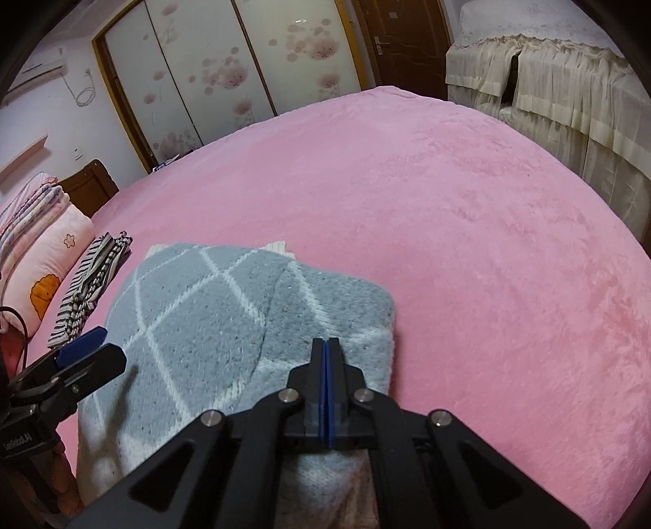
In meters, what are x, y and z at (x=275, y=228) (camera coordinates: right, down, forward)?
(-0.056, -0.057, 0.261)

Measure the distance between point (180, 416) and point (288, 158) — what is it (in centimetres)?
45.4

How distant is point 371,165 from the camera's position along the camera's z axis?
30.5 centimetres

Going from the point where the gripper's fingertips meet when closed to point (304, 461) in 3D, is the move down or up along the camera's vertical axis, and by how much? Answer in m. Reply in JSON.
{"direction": "down", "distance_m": 0.025}

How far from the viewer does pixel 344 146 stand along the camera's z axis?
39.0cm

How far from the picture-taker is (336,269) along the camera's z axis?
19.1cm

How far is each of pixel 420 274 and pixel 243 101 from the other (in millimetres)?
2093

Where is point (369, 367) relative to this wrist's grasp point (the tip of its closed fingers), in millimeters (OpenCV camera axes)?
(17, 1, -28)

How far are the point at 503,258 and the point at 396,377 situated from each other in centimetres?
11.8

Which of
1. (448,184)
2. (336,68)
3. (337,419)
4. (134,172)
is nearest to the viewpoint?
(337,419)

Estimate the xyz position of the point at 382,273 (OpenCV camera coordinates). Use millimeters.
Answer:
(39, -5, 176)

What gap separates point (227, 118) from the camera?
63.63 inches

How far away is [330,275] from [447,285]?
0.079m

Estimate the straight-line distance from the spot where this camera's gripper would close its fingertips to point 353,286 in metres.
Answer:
0.036

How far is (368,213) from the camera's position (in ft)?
0.752

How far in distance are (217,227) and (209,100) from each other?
6.515ft

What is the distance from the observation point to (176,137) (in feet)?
5.503

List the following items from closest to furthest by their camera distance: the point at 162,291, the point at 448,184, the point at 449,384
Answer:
the point at 449,384 < the point at 162,291 < the point at 448,184

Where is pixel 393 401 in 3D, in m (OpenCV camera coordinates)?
(0.021, 0.039, 0.072)

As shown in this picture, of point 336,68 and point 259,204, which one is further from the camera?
point 336,68

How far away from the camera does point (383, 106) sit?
0.577 meters

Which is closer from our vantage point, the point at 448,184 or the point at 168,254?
the point at 168,254

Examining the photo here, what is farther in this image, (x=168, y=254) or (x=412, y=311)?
(x=168, y=254)

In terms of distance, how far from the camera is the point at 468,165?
24.4cm

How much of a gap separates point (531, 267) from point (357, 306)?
0.137 m

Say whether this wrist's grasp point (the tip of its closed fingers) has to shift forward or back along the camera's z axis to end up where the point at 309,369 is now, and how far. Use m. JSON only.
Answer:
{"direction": "back", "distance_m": 0.039}

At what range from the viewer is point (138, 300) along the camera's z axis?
0.461 ft
